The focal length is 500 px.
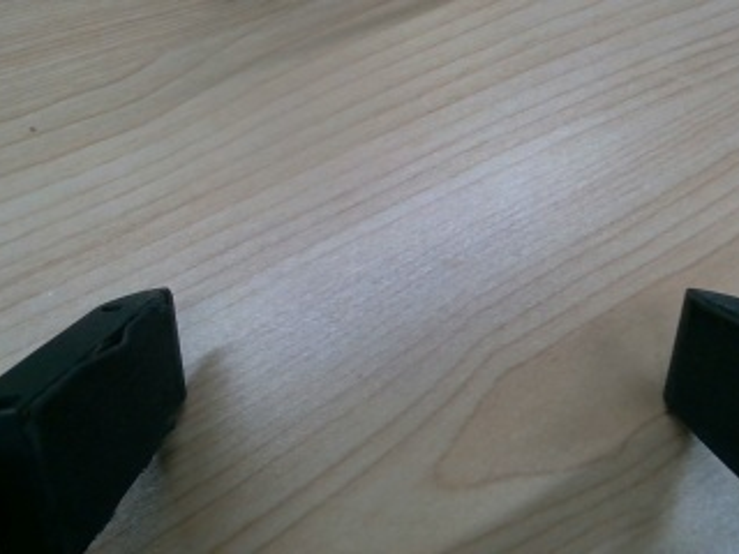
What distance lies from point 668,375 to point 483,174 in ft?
0.191

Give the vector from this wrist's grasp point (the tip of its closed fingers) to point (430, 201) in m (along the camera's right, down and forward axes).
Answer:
(0.004, -0.024, 0.004)

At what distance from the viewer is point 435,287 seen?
0.107 m

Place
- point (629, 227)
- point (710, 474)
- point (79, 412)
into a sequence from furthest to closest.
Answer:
point (629, 227) > point (710, 474) > point (79, 412)

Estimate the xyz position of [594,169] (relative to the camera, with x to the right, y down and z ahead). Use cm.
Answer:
(5.5, -2.6, 12.1)

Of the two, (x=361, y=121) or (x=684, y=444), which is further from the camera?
(x=361, y=121)

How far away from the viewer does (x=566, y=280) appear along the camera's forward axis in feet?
0.354

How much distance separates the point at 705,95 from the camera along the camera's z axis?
132 millimetres

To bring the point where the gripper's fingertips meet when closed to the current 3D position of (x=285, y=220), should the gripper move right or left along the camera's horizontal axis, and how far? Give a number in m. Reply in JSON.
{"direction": "left", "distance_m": 0.030}

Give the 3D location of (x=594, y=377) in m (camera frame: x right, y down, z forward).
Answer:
(0.045, 0.020, 0.099)

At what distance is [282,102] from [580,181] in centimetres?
7.7

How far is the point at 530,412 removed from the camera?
0.313 ft

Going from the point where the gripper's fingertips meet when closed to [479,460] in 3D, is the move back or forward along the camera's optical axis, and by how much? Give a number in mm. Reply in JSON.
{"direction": "back", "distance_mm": 21}

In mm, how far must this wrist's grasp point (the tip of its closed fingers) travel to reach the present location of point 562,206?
41

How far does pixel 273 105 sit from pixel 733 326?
0.110 meters

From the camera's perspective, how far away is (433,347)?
0.101 m

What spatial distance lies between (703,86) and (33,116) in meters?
0.177

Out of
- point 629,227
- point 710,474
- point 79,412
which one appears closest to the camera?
point 79,412

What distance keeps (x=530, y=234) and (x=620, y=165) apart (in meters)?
0.032

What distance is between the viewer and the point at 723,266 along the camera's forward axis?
109 mm

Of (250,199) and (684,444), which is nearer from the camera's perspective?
(684,444)

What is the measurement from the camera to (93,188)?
4.67 inches

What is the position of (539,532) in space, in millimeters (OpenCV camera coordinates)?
(30, 44, 86)

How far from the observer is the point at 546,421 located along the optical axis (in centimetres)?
9.5

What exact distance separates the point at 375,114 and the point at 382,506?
9.2 centimetres

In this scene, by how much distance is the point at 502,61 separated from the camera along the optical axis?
0.450 feet

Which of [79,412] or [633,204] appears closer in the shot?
[79,412]
